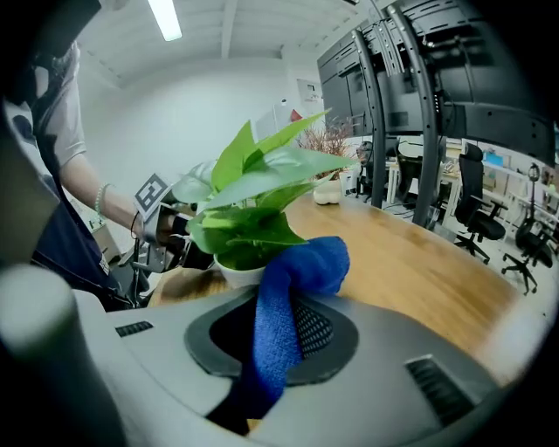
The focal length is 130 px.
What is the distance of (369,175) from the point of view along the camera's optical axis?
2.002 m

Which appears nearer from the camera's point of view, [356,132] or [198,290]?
[198,290]

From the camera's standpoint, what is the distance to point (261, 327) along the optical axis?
70mm

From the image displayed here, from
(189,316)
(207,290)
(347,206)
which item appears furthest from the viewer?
(347,206)

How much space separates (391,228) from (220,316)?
0.363 metres

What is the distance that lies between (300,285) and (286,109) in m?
1.719

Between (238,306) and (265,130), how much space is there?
183.1 cm

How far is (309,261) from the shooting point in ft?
0.347

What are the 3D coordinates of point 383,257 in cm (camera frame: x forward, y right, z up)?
(18.9, 18.4, -6.3)

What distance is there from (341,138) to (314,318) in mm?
401

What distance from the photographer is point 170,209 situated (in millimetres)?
167

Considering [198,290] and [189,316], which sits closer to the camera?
[189,316]

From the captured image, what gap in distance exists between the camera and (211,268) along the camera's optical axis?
0.783 ft

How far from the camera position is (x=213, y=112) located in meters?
1.405

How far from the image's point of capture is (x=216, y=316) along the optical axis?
0.057 meters

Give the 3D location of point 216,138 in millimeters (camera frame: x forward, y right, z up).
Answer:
(1556, -849, 1166)

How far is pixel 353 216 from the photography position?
33.8 cm

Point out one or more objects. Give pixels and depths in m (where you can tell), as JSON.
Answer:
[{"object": "white pot wall", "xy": [238, 276]}, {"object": "blue cloth", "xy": [291, 284], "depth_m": 0.100}]
